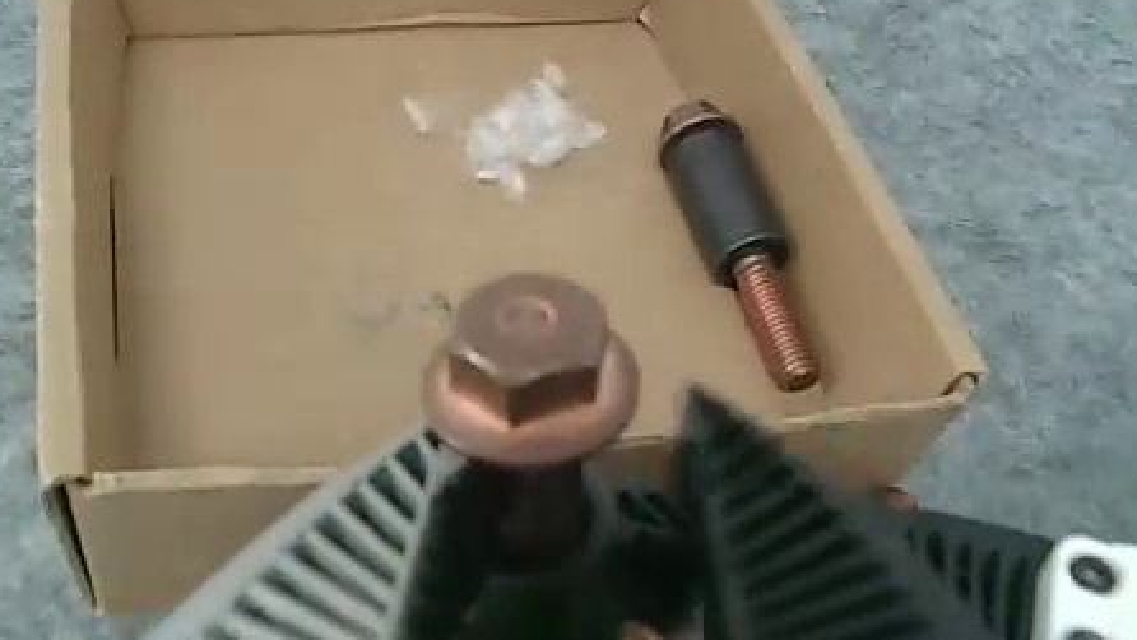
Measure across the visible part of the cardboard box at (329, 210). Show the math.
Actual size ≈ 15.3 cm
Edges: (36, 260), (846, 123)
Size in the image = √((846 - 36)² + (260 - 123)²) = 822 px
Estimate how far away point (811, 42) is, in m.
0.322
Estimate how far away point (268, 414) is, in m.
0.213
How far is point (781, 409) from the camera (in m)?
0.234
